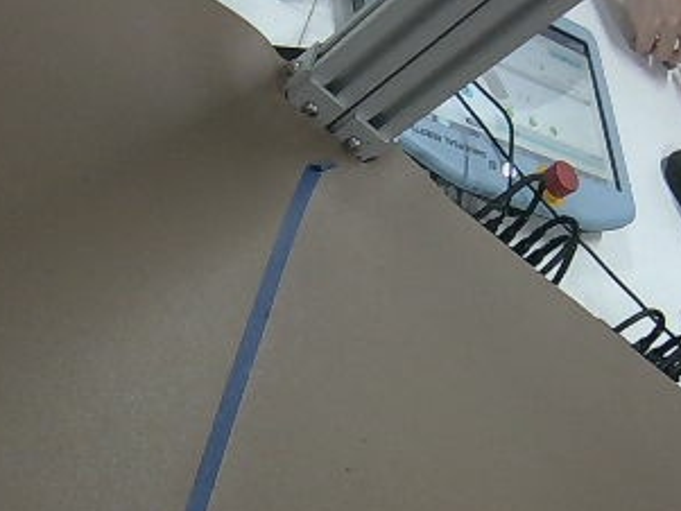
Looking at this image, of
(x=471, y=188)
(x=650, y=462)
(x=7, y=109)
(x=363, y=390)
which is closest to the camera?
(x=7, y=109)

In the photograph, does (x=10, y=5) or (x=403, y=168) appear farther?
(x=403, y=168)

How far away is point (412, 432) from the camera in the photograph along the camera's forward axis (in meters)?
0.558

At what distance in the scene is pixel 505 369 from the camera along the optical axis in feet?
2.074

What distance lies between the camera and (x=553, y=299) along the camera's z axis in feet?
2.276

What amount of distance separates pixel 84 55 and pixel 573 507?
375 mm

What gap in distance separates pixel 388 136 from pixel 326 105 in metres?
0.040

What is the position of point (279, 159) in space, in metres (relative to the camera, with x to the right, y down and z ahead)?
(-0.033, -0.052, 0.578)

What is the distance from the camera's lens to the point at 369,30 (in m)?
0.552

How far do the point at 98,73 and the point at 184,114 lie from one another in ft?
0.161

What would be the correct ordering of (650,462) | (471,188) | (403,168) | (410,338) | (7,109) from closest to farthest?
(7,109) < (410,338) < (403,168) < (650,462) < (471,188)

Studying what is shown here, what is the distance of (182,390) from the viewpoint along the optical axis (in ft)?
1.551

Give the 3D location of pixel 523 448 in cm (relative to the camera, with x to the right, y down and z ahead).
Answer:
(10.7, 11.3, 61.3)

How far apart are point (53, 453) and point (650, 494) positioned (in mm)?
415

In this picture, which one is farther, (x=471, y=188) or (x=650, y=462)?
(x=471, y=188)

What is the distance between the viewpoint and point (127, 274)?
48.1 cm

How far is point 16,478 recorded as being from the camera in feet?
1.322

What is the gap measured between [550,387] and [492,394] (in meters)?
0.058

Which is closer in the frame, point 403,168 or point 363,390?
point 363,390

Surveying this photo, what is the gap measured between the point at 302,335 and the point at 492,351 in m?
0.146

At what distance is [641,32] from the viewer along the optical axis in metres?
1.132

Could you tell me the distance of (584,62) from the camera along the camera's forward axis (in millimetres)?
1016

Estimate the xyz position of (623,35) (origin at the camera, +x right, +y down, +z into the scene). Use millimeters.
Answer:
(300, -232, 1163)
